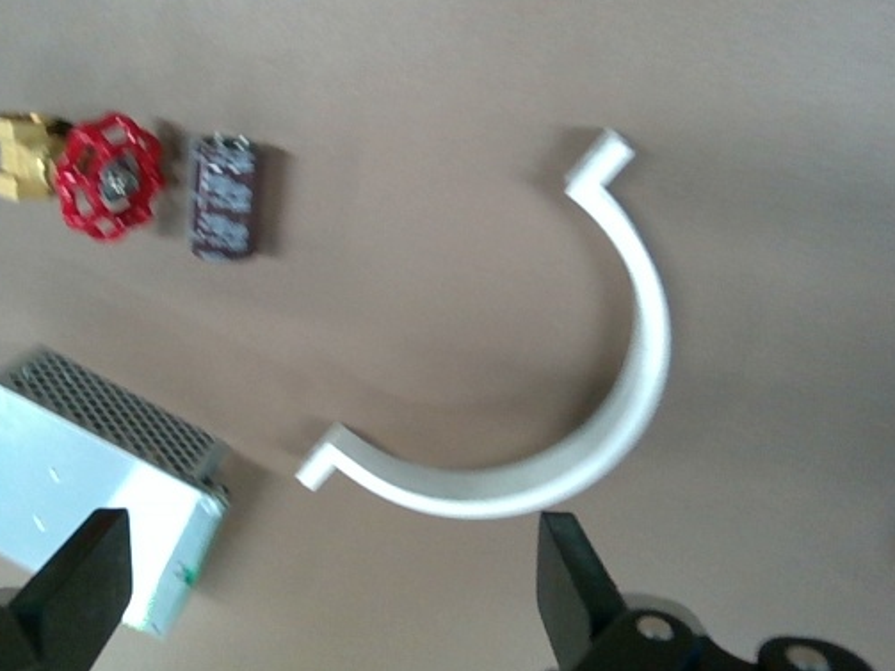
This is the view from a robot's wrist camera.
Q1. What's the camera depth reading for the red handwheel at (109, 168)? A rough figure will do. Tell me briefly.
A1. 263 mm, roughly.

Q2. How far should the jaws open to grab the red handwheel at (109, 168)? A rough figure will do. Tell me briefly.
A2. Around 41 mm across.

